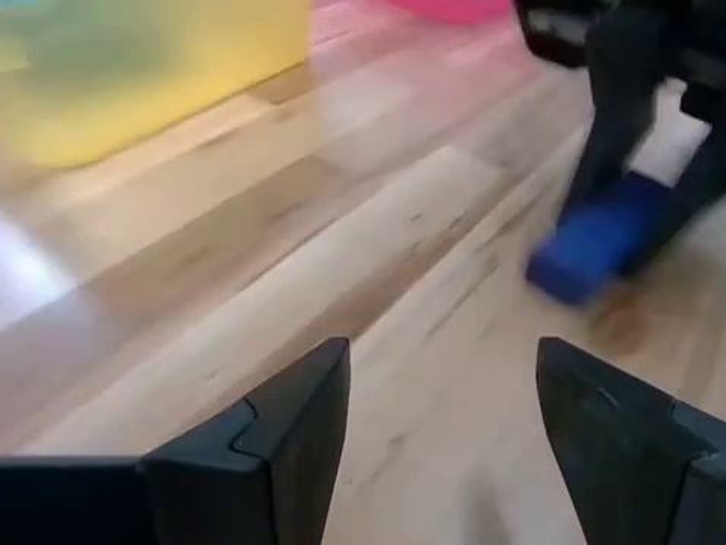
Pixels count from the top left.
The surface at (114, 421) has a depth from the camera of 14.3 cm.
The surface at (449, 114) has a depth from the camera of 26.1 cm.
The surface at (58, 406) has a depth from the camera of 14.6 cm.
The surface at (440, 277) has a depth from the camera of 17.8 cm.
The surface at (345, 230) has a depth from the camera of 19.6 cm.
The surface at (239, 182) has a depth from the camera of 21.8 cm.
